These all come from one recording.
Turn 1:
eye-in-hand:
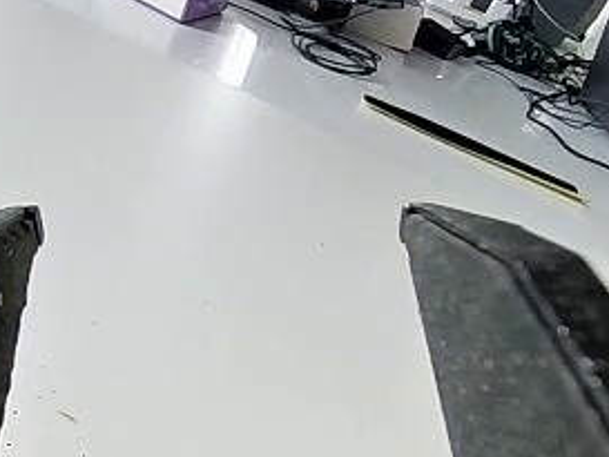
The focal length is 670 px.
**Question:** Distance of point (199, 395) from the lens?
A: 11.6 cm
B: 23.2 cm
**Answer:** B

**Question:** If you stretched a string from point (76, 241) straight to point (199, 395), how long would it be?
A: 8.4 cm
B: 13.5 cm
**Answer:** A

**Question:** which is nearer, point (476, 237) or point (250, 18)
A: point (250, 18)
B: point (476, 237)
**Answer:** B

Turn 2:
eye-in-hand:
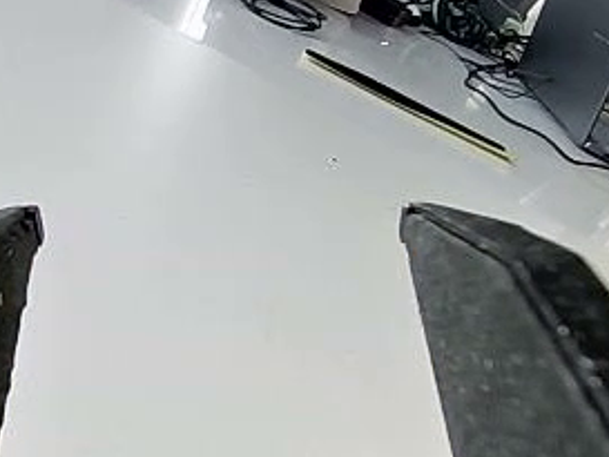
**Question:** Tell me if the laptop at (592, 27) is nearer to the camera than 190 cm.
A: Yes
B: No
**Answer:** A

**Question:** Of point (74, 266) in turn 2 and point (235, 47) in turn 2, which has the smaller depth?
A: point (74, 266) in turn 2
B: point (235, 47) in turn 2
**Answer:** A

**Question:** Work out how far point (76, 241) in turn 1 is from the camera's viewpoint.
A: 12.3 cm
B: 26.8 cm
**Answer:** B

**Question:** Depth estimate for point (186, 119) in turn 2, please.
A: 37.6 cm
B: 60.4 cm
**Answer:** A

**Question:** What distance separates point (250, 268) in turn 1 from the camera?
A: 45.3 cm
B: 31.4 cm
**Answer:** B

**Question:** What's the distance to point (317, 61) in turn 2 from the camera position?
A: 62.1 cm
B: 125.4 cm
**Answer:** A

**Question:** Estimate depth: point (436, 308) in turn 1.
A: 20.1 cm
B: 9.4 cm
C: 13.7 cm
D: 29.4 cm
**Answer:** B

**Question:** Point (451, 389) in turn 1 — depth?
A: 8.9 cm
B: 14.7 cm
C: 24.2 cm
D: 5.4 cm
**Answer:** A

